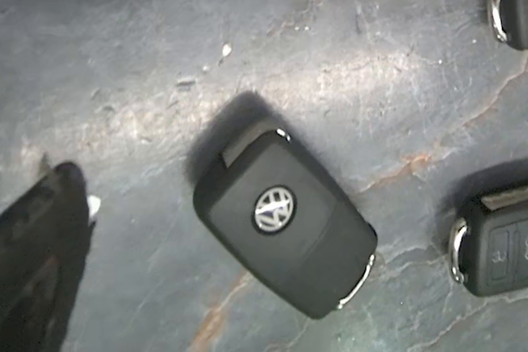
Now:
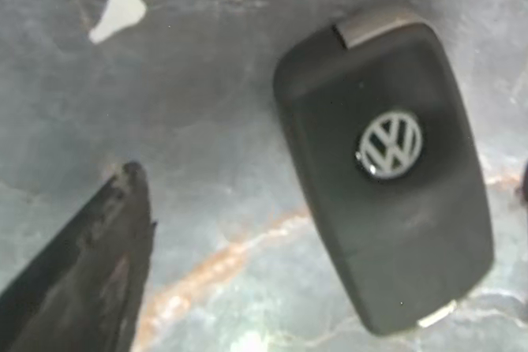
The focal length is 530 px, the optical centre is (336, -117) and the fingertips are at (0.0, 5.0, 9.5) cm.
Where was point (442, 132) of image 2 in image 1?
[301, 185]
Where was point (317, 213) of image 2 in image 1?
[247, 268]
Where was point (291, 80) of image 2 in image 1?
[202, 200]
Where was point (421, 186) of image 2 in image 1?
[303, 222]
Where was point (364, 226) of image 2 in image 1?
[278, 262]
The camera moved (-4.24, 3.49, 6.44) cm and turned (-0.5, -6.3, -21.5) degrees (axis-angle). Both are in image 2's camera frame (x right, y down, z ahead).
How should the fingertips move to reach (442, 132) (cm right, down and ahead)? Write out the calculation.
In image 1: (301, 185)
Lens distortion: small
Corrected for the turn = (301, 185) rotated by (0.5, 6.3, 21.5) degrees = (252, 153)
Parallax in x = 252 - 442 = -190 px
Pixels from centre = 252 - 336 = -84 px
Depth = (focal length * move right - pixels from centre * move ahead) / parallax = (530 * (-4.24) - (-84) * 6.44) / (-190) = (-2247.2 - (-540.96)) / (-190) = -1706.24 / (-190) = 9.0 cm
Right of the camera: about 1.8 cm
Down from the camera: about 4.0 cm
Offset = (right, down, depth) - fingertips = (1.8, 4.0, 9.0) - (0.0, 5.0, 9.5) = (1.8, -1.0, -0.5) cm
If I closed now, would that point be between the fingertips? maybe
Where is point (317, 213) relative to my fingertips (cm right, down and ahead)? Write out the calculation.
In image 1: (247, 268)
Lens distortion: small, but non-square pixels can throw off triangulation
Depth: about 9.8 cm
Right of the camera: about -0.3 cm
Down from the camera: about 5.7 cm
Offset = (right, down, depth) - fingertips = (-0.3, 5.7, 9.8) - (0.0, 5.0, 9.5) = (-0.3, 0.7, 0.3) cm
If I closed now, would that point be between the fingertips? yes
